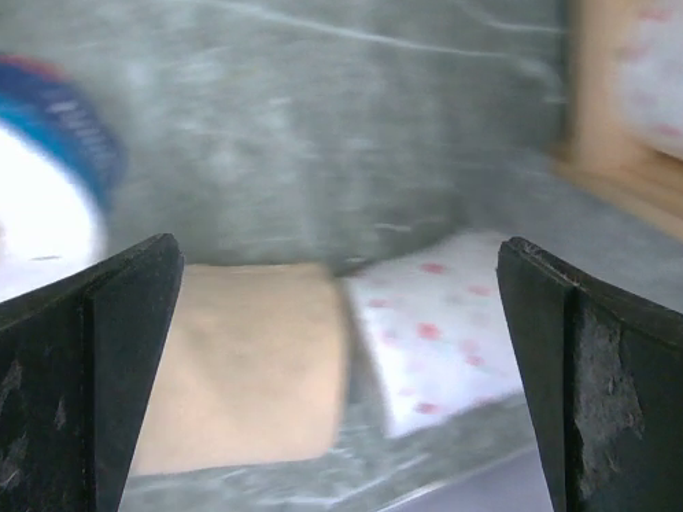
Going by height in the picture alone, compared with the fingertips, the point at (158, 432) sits lower.
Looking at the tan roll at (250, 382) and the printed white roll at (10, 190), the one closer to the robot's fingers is the printed white roll.
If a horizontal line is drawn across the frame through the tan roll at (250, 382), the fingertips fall above it.
